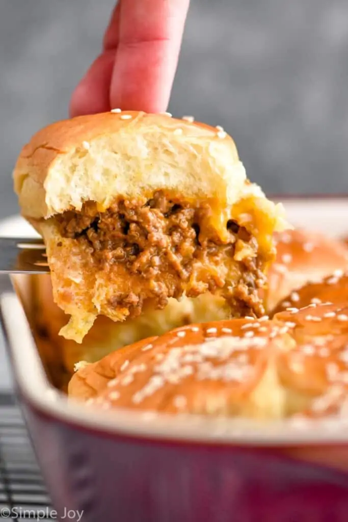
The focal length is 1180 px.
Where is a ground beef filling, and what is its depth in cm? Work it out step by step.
Position in the image: (166, 249)
Edges: (57, 218), (263, 281)
Size in pixels = sqrt((263 - 57)^2 + (281 - 218)^2) = 215 px
Real size ≈ 5.7 cm
Depth = focal length * real size / size in pixels = 1180 * 5.7 / 215 = 31.3 cm
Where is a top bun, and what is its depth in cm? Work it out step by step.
Position in the image: (126, 163)
Edges: (16, 167), (239, 159)
Size in pixels = sqrt((239 - 16)^2 + (167 - 159)^2) = 223 px
Real size ≈ 5.8 cm
Depth = focal length * real size / size in pixels = 1180 * 5.8 / 223 = 30.7 cm
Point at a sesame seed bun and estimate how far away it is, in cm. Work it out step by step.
Position in the image: (130, 181)
Edges: (16, 181), (272, 248)
Size in pixels = sqrt((272 - 16)^2 + (248 - 181)^2) = 265 px
Real size ≈ 6.9 cm
Depth = focal length * real size / size in pixels = 1180 * 6.9 / 265 = 30.7 cm
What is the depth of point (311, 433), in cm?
21.6
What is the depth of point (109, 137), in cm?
30.1
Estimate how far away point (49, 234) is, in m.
0.310
